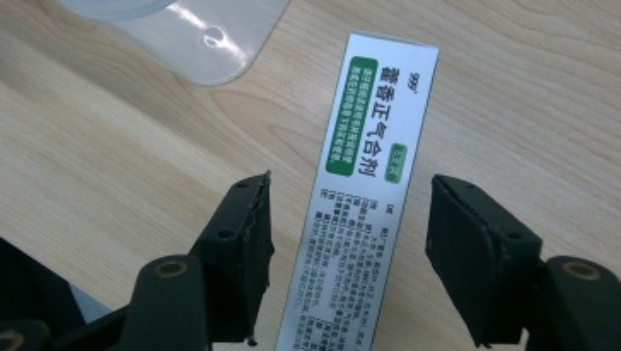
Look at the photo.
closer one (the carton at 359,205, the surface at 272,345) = carton at 359,205
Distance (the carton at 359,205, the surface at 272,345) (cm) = 13
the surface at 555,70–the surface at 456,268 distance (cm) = 17
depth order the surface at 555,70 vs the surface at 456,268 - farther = surface at 555,70
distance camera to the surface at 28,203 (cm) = 22
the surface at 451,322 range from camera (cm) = 19
